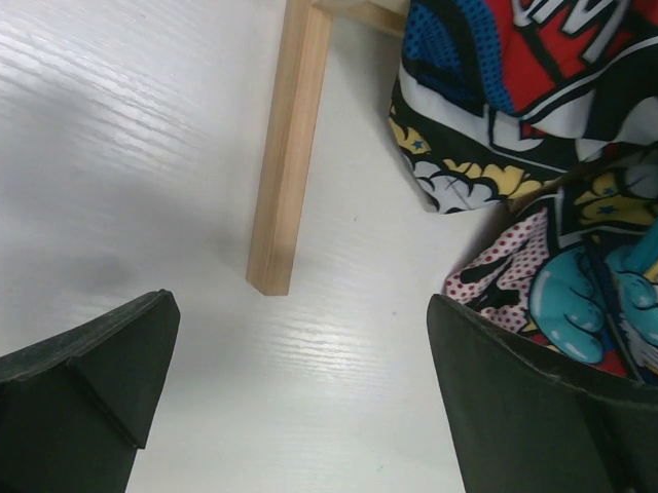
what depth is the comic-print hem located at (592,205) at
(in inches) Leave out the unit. 11.0
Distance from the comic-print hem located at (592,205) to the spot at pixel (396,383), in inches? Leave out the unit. 6.5
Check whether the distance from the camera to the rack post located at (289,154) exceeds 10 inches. No
